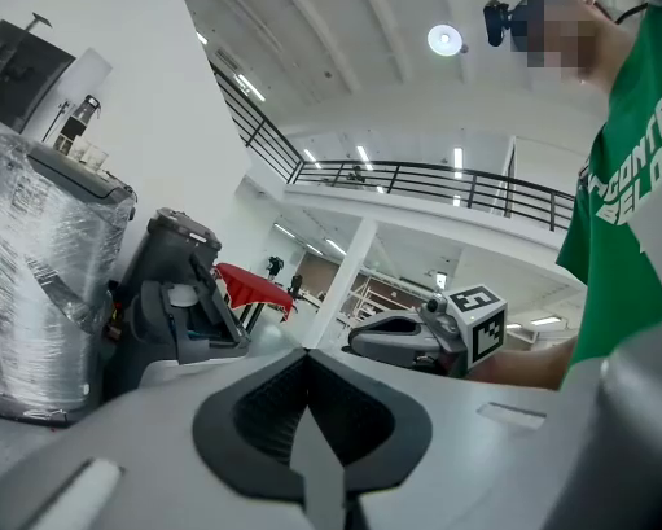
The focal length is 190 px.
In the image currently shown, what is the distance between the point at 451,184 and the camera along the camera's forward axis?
3082 mm

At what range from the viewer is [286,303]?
81.99 inches

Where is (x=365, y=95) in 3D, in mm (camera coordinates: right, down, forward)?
(1072, -4569, 4291)

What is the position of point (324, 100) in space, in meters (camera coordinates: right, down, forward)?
(-0.071, -5.004, 4.885)

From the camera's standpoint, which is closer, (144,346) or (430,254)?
(144,346)

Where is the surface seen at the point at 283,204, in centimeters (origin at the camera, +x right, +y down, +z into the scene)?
(-116.0, -150.2, 456.6)

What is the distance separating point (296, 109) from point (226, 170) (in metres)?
5.613

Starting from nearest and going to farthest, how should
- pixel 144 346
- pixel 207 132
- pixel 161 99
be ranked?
pixel 144 346
pixel 161 99
pixel 207 132

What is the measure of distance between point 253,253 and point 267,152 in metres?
3.032

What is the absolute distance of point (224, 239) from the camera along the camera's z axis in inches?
185.34

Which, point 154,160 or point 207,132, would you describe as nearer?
point 154,160

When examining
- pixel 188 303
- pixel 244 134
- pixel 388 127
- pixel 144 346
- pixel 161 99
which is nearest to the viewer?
pixel 144 346

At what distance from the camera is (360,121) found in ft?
14.419

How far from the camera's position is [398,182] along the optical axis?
3.609 metres

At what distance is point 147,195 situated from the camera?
1.329 meters

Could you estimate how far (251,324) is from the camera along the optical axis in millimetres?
2078

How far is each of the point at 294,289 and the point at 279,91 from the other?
660.3 cm

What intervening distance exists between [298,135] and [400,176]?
12.822ft

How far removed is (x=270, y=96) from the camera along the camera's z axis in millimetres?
5200

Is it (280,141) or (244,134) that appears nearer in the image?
(244,134)

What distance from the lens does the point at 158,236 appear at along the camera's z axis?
39.71 inches

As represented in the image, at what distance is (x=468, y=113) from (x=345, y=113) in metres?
3.115

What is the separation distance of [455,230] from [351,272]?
159.8 centimetres
